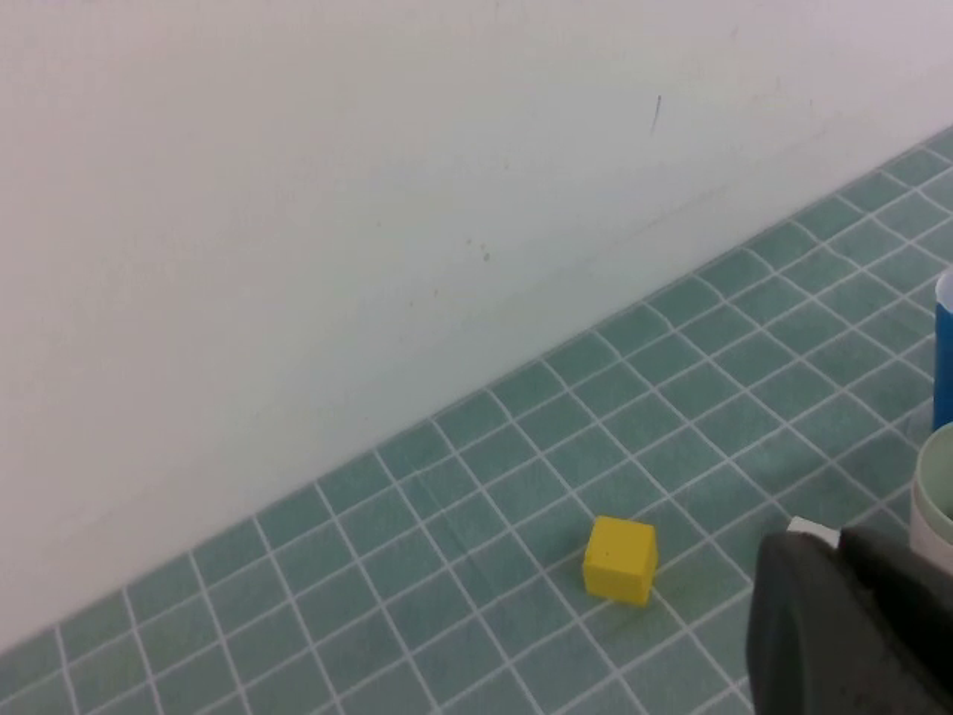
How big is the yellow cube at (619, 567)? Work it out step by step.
Physical size ≈ 4.7 cm
Opposite edges: (613, 599), (628, 522)
Apparent size = √((628 - 613)² + (599 - 522)²) = 78 px
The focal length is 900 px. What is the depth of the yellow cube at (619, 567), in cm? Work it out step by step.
Depth = focal length · physical size / apparent size = 900 · 4.7 / 78 = 54.2 cm
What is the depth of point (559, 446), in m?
0.64
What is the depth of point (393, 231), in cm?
57.4
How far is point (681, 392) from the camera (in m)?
0.65
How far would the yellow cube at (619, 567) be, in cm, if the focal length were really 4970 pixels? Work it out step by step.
Depth = focal length · physical size / apparent size = 4970 · 4.7 / 78 = 299.5 cm
